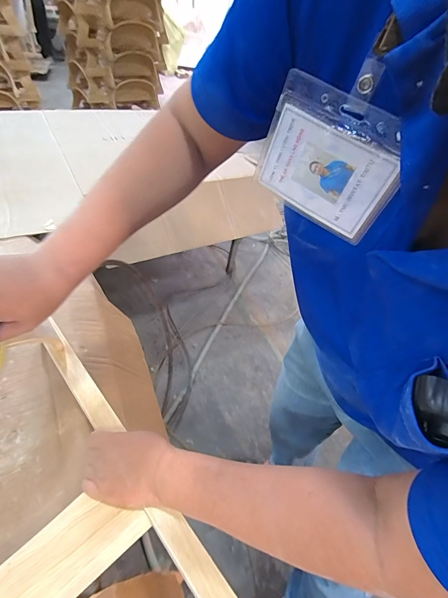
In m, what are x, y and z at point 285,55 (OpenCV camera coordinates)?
(0.045, -0.178, 0.233)

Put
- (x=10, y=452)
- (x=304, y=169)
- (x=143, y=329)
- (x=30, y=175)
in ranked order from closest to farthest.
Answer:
1. (x=304, y=169)
2. (x=10, y=452)
3. (x=30, y=175)
4. (x=143, y=329)

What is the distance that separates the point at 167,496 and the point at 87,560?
11.0 centimetres

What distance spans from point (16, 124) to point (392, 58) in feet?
6.056

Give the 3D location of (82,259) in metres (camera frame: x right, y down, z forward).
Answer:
(-0.148, -0.041, 0.331)

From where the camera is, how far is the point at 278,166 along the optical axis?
248 mm

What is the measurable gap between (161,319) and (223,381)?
445mm

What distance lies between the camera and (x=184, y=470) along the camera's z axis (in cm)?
33.7

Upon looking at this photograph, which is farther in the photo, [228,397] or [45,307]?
[228,397]

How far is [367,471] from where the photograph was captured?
18.17 inches

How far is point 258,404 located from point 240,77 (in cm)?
119.4

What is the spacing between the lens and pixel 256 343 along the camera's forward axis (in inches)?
59.43

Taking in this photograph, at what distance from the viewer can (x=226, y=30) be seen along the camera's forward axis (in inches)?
10.48

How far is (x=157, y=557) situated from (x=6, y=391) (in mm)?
418

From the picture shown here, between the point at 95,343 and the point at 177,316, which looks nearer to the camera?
the point at 95,343

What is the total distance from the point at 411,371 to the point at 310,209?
0.137m

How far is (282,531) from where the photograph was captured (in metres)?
0.272

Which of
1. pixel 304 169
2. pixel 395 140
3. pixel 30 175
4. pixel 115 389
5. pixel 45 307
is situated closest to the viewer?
pixel 395 140

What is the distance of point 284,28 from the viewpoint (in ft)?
0.734

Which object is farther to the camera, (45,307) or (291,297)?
(291,297)

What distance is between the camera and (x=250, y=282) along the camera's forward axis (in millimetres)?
1887

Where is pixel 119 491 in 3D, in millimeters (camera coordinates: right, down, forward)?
(-119, 219, 360)

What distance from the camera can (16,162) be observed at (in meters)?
1.211
